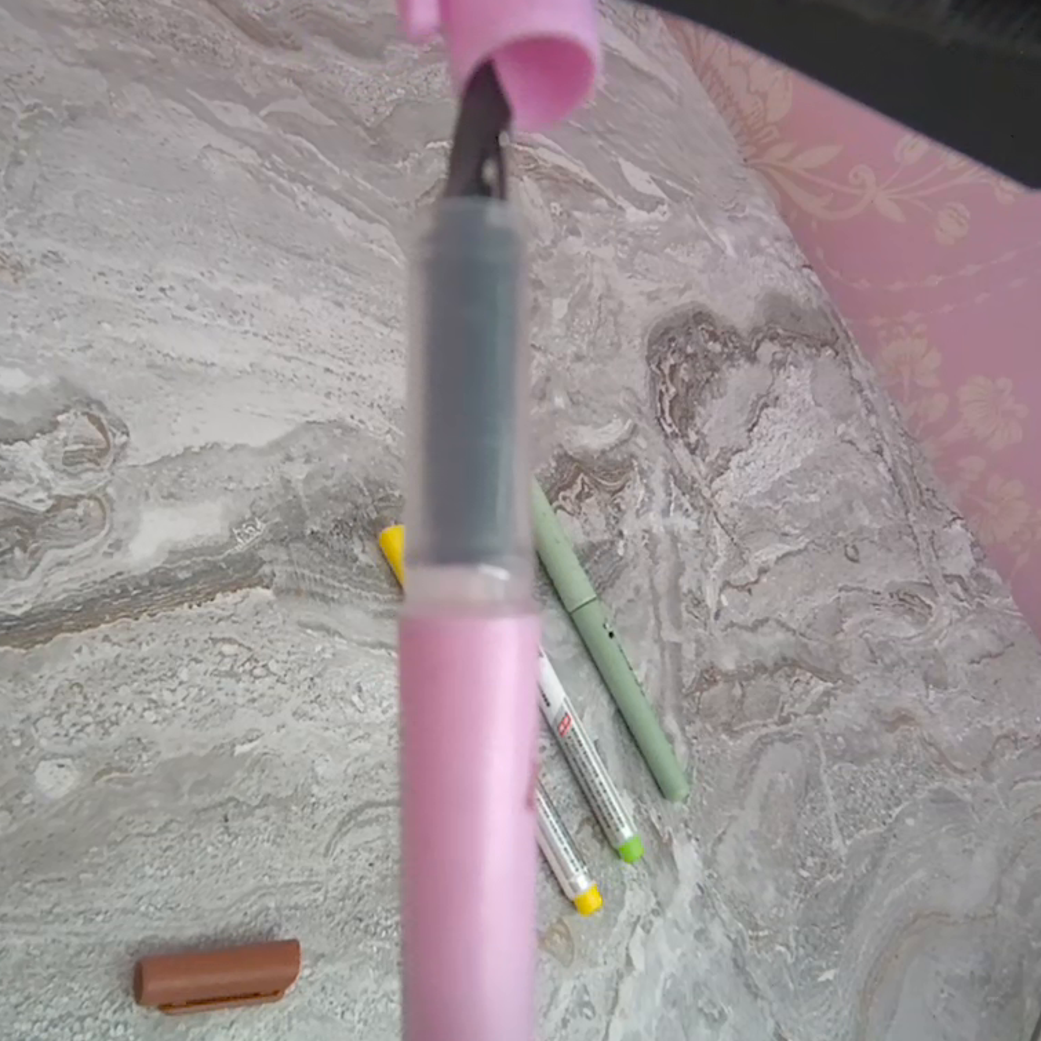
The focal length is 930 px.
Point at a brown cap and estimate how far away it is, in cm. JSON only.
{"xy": [250, 975], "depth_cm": 24.4}
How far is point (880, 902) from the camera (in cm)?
41.9
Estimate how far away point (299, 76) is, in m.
0.405
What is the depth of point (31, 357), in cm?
28.6
